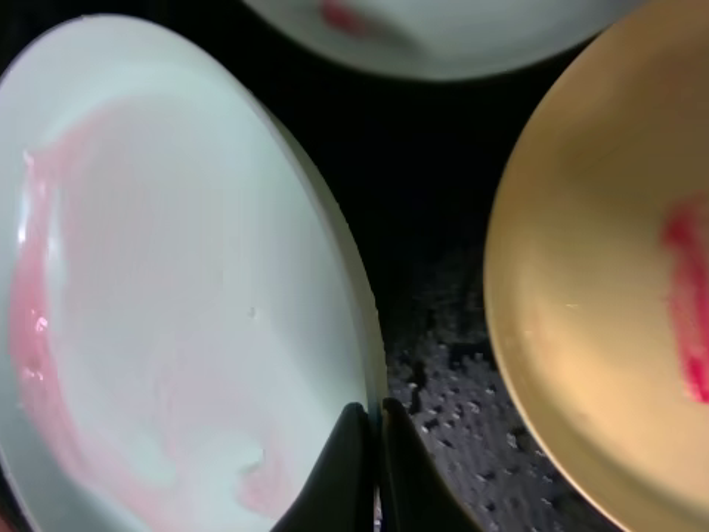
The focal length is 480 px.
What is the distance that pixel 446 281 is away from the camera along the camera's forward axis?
166 millimetres

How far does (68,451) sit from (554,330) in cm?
16.4

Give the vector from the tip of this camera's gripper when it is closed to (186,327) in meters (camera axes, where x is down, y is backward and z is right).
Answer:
(-0.018, -0.037, -0.047)

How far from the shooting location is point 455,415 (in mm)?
168

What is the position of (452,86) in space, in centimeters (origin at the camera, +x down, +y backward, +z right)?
(-6.0, -16.0, 3.3)

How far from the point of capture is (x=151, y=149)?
128 millimetres

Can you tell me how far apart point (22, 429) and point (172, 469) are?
61 millimetres

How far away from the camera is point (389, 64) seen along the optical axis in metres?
0.16

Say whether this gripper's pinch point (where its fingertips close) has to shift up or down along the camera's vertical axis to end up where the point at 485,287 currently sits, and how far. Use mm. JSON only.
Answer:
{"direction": "up", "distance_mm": 27}

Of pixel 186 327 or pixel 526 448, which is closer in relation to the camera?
pixel 186 327

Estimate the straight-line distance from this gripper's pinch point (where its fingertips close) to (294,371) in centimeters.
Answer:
2.9

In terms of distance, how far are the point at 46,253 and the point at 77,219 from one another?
0.02 m

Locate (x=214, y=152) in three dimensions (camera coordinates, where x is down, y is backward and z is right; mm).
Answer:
(-28, -118, -34)

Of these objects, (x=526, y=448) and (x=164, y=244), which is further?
(x=526, y=448)

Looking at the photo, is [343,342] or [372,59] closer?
[343,342]

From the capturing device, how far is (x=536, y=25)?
0.15m

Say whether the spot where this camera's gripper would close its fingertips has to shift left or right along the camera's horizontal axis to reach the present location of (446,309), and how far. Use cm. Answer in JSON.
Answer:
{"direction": "right", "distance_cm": 3.1}

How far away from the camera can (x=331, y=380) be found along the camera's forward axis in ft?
0.37

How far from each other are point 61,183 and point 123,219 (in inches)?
1.20

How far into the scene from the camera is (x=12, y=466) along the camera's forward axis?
0.522 ft

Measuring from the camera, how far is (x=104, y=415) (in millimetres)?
150

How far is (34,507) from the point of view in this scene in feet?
0.52

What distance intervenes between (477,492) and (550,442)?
33mm

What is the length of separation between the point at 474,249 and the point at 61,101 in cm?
13.5

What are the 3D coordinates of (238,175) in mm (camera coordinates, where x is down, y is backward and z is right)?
(-22, -117, -28)
